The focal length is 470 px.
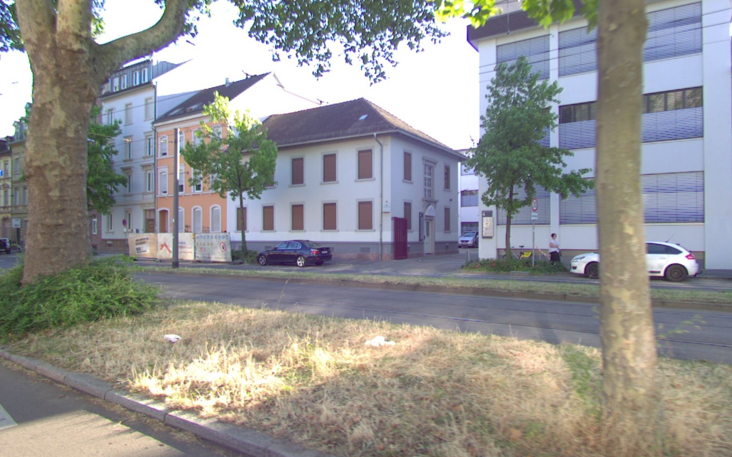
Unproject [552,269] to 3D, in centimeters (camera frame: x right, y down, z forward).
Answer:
(797, 169, 2067)

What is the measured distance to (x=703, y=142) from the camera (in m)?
21.7

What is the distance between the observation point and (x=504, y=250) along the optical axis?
86.3 ft

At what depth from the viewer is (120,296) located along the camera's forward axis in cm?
756

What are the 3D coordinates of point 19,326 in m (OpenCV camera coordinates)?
(-4.93, 1.35, 6.54)

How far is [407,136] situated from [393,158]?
1606 mm

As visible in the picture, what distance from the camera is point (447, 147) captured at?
39.5 m

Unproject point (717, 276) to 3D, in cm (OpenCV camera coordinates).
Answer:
(1326, 176, 1848)

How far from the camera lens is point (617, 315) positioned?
9492 mm

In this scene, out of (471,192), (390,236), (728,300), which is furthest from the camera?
(471,192)

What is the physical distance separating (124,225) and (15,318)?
35522 millimetres

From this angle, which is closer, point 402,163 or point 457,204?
point 402,163

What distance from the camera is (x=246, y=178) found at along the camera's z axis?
29583 mm

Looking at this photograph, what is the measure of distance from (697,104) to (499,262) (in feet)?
45.6

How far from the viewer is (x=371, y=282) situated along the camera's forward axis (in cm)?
1477

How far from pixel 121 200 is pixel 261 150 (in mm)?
23290

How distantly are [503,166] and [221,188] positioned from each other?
19.7 meters

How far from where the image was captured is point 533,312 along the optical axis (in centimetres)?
991

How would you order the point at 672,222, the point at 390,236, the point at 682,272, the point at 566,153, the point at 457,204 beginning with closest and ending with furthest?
the point at 682,272 → the point at 566,153 → the point at 672,222 → the point at 390,236 → the point at 457,204

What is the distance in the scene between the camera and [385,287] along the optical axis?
14.3 metres

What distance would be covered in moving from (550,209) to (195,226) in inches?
1102

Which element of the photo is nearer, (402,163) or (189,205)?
(402,163)
